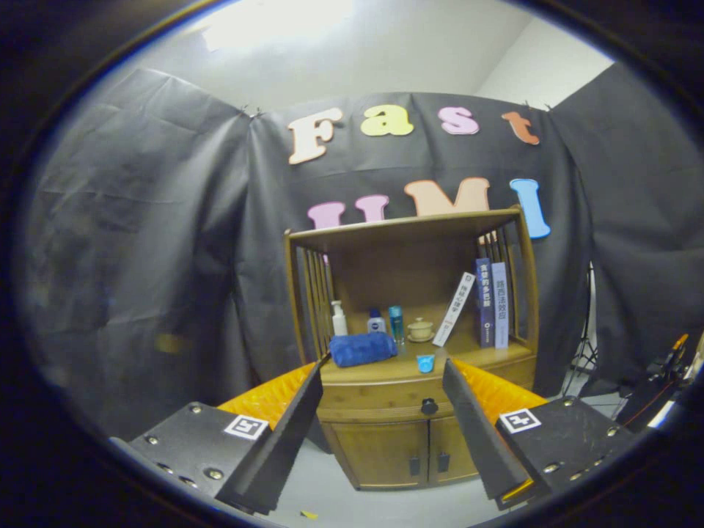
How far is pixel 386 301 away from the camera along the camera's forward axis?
82.6cm

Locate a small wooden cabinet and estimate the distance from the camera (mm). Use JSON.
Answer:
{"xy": [413, 433], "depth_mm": 423}

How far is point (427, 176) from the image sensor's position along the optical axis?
0.855m

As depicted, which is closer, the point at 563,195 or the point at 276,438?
the point at 276,438

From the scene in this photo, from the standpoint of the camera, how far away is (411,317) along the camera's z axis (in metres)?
0.803

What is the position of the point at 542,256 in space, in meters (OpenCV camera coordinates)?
(0.791, -0.048, 0.778)

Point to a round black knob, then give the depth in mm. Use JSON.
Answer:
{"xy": [429, 406], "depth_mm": 406}

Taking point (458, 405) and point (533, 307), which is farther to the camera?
point (533, 307)

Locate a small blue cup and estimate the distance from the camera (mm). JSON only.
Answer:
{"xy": [425, 363], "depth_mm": 467}

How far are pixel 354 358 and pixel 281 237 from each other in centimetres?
60.2

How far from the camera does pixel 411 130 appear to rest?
887 mm

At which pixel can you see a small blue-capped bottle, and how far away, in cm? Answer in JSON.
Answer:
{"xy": [375, 320], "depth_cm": 77.0}

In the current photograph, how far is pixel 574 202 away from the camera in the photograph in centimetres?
77.4

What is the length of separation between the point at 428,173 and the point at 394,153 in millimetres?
172

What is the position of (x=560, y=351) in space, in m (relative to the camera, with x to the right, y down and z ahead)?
(0.998, 0.486, 0.756)

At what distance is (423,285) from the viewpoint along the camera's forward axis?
80.9 centimetres

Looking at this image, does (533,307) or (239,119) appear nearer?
(533,307)

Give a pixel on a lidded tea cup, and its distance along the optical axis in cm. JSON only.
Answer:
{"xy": [420, 328], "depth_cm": 69.1}

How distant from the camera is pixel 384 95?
3.017 feet

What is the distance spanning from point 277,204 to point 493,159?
96.5cm

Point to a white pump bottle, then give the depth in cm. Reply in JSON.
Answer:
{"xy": [339, 320], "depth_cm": 75.4}

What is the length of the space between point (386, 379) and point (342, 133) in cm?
107.4

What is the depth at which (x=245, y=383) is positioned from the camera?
739mm
